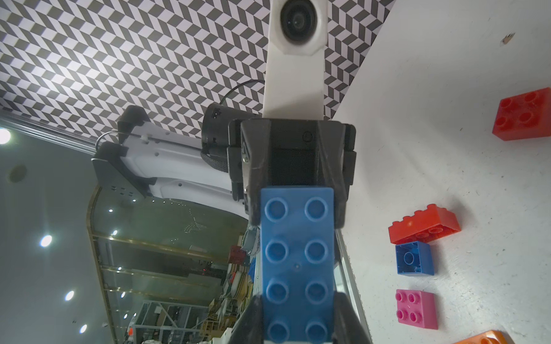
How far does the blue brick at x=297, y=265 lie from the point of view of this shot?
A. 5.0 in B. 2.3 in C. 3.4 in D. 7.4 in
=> C
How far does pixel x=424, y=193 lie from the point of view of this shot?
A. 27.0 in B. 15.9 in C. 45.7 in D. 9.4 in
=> D
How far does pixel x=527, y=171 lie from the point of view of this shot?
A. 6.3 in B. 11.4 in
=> A
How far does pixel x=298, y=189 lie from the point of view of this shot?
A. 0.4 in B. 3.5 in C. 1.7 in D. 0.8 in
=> B
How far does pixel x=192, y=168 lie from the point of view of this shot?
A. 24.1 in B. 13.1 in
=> B
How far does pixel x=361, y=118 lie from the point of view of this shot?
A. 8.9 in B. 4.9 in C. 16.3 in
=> C
